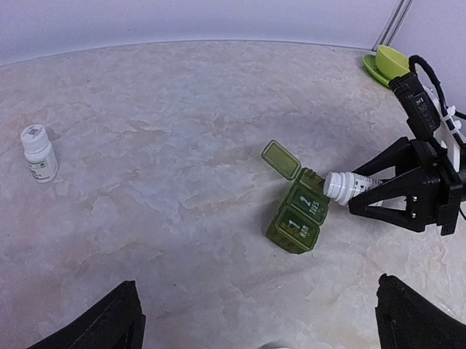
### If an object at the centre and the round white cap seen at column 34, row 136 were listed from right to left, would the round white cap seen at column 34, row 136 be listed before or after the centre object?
after

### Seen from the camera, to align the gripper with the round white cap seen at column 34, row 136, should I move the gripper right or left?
left

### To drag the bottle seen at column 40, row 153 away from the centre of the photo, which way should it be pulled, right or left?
left

